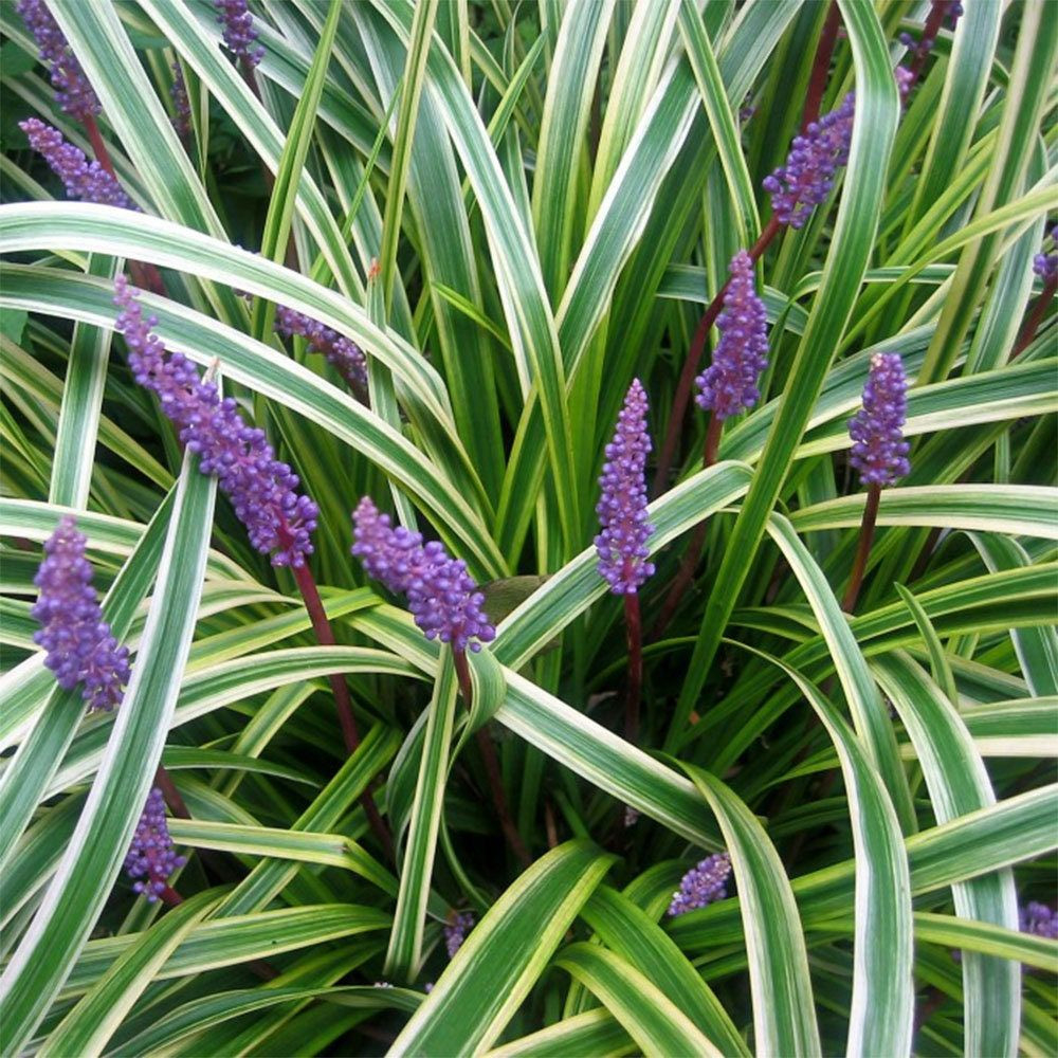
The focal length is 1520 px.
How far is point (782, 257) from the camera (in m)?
0.555
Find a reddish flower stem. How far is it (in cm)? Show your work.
Position in the image: (694, 363)
Edge pixels: (652, 492), (772, 217)
Size in the image = √((772 − 652)² + (492 − 217)²) = 300 px
True size ≈ 10.0 cm
Distance = focal length × true size / size in the image = 1520 × 10.0 / 300 = 50.7 cm
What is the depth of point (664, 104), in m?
0.496
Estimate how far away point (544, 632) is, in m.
0.437
